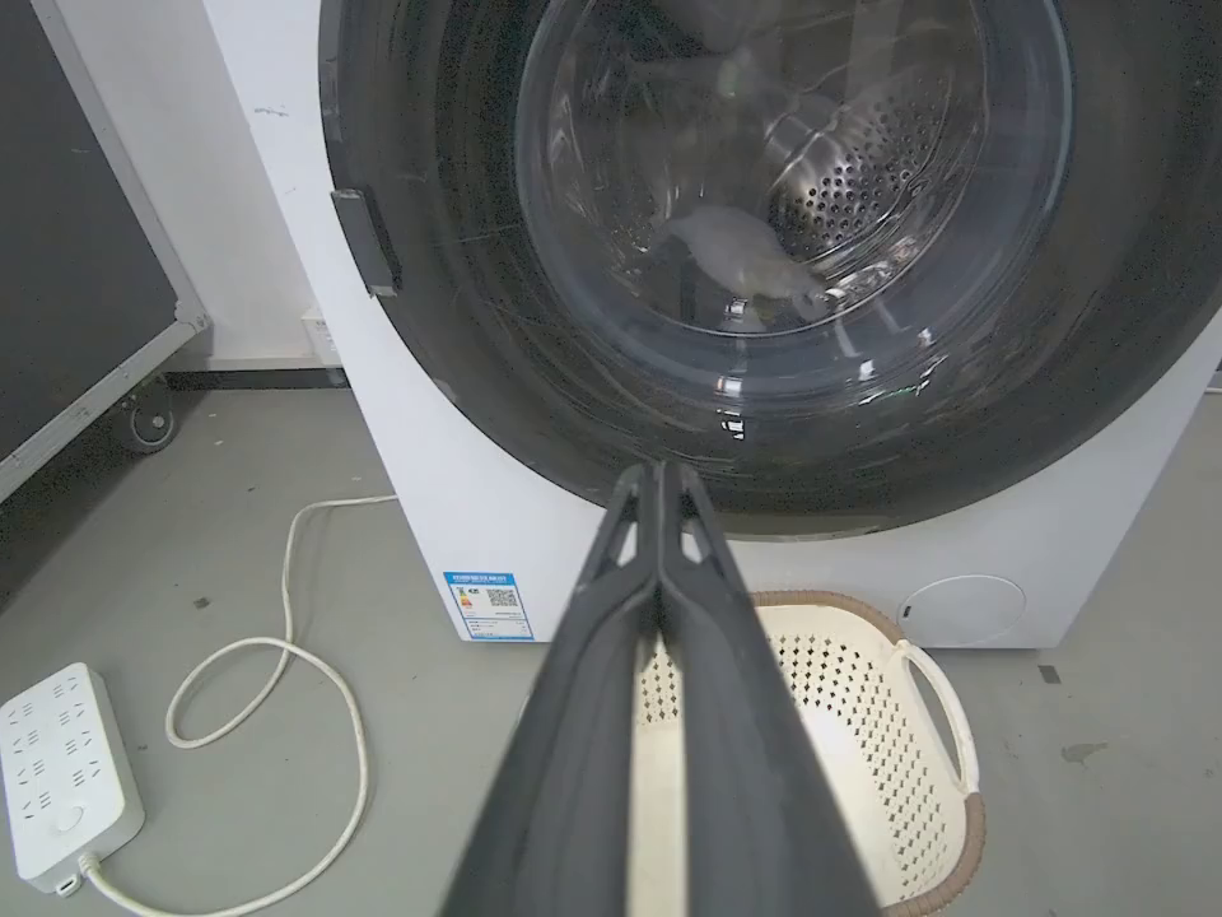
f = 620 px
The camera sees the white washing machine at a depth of 414mm.
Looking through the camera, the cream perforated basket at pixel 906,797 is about 476mm away.
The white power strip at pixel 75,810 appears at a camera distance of 544mm.
